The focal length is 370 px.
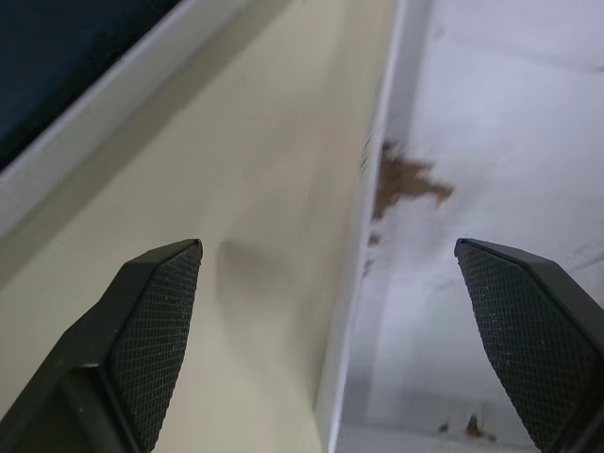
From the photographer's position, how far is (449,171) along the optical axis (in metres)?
0.123

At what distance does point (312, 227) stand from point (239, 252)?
24 millimetres

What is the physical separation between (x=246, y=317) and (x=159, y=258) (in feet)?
0.146

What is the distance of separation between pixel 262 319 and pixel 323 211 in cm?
3.8

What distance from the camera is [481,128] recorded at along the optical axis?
0.125 m

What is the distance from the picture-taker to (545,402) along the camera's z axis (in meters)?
0.066

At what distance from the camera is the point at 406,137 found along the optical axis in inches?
4.83

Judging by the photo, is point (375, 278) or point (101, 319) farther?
point (375, 278)

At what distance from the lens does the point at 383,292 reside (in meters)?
0.118

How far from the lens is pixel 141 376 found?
0.208 ft

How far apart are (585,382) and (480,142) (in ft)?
0.281

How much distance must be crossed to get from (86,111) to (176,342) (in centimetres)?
7.3

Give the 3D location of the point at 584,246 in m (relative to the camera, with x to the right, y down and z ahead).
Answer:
(0.097, 0.007, 0.124)

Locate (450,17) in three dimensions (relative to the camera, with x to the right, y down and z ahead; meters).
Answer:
(0.053, -0.072, 0.128)

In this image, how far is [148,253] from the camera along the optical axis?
8.3cm

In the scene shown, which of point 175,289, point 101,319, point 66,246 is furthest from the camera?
point 66,246

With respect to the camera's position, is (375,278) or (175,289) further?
(375,278)

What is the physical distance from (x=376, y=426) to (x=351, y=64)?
0.382 ft

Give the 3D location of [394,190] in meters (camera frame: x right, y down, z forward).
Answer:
(0.032, -0.012, 0.121)

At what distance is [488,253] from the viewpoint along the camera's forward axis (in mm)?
87

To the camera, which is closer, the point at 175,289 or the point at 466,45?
the point at 175,289

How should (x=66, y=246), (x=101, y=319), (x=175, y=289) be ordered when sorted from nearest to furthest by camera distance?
(x=101, y=319)
(x=175, y=289)
(x=66, y=246)

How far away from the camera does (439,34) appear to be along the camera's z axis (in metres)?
0.127
